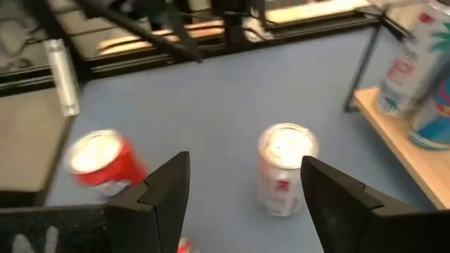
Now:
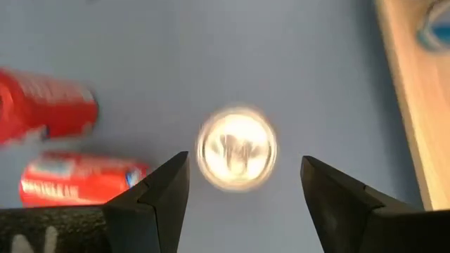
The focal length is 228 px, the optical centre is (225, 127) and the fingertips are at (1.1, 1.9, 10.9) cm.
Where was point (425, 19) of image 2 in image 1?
[411, 128]
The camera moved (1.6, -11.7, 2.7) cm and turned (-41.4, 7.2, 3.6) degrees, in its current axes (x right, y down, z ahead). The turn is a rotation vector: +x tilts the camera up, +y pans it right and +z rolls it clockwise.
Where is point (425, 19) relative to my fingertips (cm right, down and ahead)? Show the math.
Same point in image 1: (411, 128)
Lens distortion: small
Corrected for the turn = (411, 128) rotated by (41.4, -7.2, -3.6) degrees = (411, -77)
Parallax in y = -77 - 19 = -96 px
Pixels from centre = -77 - 127 = -204 px
Depth = (focal length · move down - pixels from centre · move ahead) / parallax = (228 · (-11.7) - (-204) · 2.7) / (-96) = (-2667.6 - (-550.8)) / (-96) = -2116.8 / (-96) = 22.1 cm
Right of the camera ≈ 19.6 cm
Down from the camera ≈ -10.6 cm
Offset = (right, down, depth) - fingertips = (19.6, -10.6, 22.1) - (1.1, 1.9, 10.9) = (18.5, -12.5, 11.2) cm
Would the fingertips close on that exact spot? no
